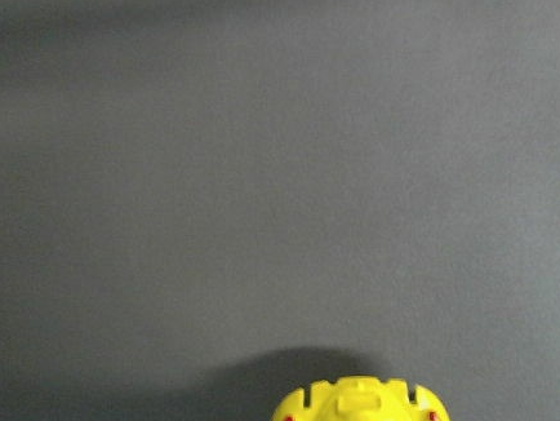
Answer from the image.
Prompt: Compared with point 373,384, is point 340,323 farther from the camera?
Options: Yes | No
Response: Yes

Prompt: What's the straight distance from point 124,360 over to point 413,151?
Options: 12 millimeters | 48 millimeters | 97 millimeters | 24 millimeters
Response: 97 millimeters

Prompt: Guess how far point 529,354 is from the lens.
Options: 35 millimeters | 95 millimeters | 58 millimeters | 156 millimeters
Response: 156 millimeters

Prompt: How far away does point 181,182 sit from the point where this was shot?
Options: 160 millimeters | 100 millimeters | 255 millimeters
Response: 160 millimeters

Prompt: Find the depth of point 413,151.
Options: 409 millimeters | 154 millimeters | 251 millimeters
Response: 154 millimeters

